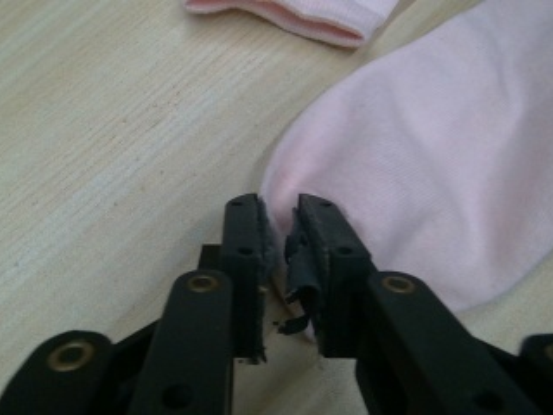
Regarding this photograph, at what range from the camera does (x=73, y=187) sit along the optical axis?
114mm

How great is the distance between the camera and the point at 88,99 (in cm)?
12.2

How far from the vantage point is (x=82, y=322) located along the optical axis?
0.105 metres

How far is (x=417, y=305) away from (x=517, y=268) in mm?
68

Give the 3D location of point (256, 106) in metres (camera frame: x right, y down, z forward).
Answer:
(-0.007, -0.034, 0.126)

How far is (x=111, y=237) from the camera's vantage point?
11.1 centimetres

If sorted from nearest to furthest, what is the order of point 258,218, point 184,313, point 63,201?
point 184,313
point 258,218
point 63,201

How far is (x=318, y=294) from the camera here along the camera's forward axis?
0.078 metres

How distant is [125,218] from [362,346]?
0.078 meters

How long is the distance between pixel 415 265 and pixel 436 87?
6.5 cm

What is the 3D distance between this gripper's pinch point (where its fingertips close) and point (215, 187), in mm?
24

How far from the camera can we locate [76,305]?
0.106 meters

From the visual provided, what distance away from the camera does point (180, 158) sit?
0.119m

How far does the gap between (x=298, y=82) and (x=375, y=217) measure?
5.9 cm

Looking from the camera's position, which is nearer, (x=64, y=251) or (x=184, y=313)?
(x=184, y=313)

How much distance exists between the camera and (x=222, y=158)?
0.396 ft

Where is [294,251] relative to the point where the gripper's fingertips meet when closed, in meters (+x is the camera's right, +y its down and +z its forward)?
(0.004, 0.003, -0.025)

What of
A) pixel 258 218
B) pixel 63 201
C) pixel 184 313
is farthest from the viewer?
pixel 63 201

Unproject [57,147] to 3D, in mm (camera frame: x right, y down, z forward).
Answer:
(-71, -20, 117)

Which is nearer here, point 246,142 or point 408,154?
point 408,154

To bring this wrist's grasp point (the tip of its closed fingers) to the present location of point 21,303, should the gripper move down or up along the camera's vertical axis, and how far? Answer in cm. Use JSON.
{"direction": "down", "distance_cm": 2.1}

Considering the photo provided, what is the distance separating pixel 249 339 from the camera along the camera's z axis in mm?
75

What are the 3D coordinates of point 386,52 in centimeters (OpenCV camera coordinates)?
(3.8, -5.5, 13.5)

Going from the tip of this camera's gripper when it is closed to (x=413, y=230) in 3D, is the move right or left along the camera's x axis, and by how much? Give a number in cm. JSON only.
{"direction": "right", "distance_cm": 3.5}

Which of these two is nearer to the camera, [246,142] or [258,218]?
[258,218]

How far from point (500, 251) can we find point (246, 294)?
2.79 inches

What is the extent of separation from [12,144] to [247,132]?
0.077 meters
